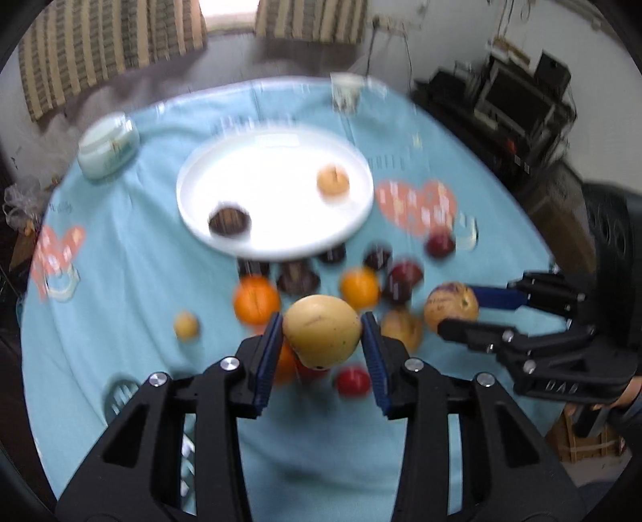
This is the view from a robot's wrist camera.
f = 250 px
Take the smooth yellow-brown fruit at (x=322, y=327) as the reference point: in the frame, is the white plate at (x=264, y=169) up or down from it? up
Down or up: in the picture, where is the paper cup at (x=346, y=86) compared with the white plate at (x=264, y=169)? up
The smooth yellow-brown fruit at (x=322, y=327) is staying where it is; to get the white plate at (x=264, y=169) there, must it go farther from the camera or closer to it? closer
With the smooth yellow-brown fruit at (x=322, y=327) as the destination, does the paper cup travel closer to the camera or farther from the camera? closer
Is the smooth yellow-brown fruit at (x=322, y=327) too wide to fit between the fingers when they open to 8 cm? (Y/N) N
